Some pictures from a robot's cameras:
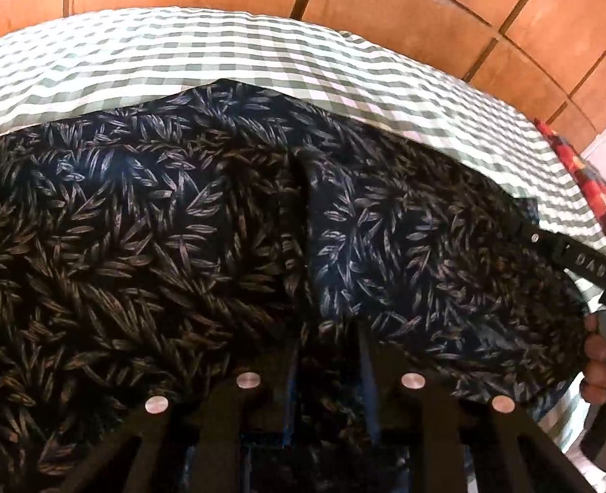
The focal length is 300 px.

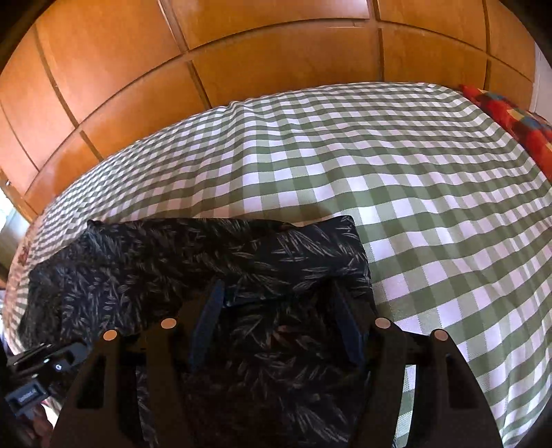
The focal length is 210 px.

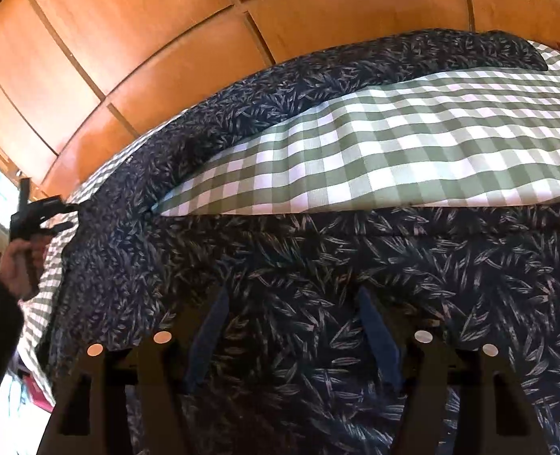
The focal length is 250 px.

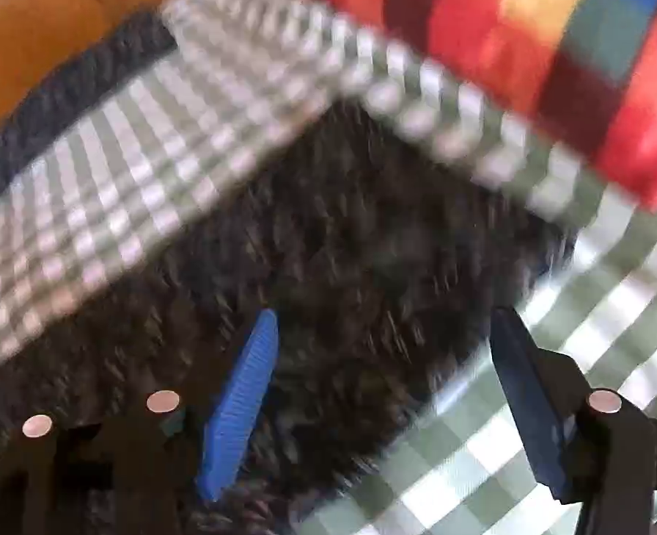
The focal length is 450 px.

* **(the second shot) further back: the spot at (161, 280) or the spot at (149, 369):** the spot at (161, 280)
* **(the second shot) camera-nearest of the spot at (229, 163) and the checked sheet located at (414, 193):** the checked sheet located at (414, 193)
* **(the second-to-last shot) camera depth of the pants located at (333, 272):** 122 mm
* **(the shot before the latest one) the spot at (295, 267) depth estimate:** 133 mm
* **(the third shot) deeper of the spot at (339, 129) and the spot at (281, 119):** the spot at (281, 119)
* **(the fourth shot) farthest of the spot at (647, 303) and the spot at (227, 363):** the spot at (647, 303)
